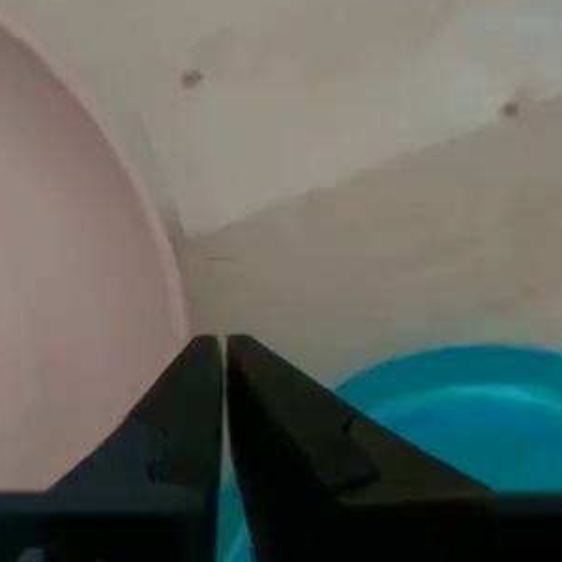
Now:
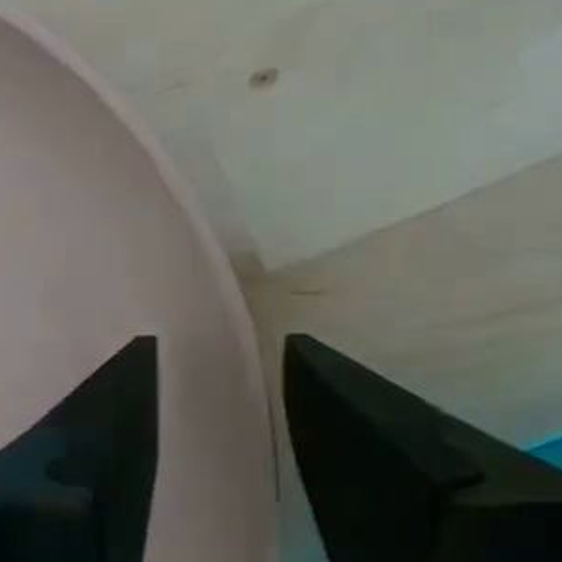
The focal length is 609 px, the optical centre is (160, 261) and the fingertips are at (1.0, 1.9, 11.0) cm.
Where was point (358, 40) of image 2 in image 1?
[268, 53]
